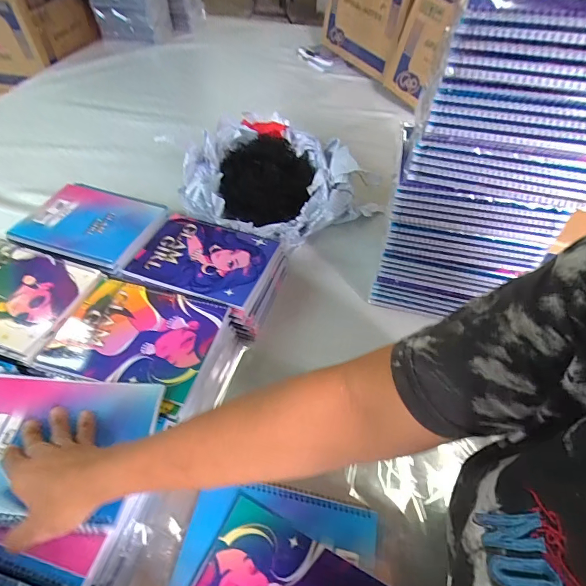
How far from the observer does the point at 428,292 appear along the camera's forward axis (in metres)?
0.57

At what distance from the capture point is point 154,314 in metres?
0.51

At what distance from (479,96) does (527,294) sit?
0.803 feet

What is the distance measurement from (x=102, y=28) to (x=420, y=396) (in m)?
1.59

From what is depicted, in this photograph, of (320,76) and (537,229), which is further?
(320,76)

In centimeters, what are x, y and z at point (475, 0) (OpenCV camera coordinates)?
(14.8, -23.8, 30.4)

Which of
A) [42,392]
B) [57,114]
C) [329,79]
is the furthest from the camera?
[329,79]

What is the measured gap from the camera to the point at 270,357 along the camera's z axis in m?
0.55

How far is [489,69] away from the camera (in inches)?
13.22

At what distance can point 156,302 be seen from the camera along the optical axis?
0.52 metres

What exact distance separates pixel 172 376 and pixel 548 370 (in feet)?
1.25

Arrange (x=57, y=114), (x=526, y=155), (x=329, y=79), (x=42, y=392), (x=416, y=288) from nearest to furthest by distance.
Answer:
(x=526, y=155) → (x=42, y=392) → (x=416, y=288) → (x=57, y=114) → (x=329, y=79)

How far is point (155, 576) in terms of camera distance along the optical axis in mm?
378

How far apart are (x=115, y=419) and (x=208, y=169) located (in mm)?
482

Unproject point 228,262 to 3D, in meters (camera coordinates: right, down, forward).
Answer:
(-0.099, -0.047, 0.575)

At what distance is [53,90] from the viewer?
3.722 feet

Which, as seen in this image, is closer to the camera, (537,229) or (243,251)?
(537,229)

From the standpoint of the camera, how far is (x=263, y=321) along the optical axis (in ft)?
1.89

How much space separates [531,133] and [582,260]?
243 millimetres

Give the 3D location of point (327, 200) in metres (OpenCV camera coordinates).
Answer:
(0.061, -0.162, 0.657)

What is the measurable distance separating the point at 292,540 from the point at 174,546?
0.12 meters

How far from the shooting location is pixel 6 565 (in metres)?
0.33
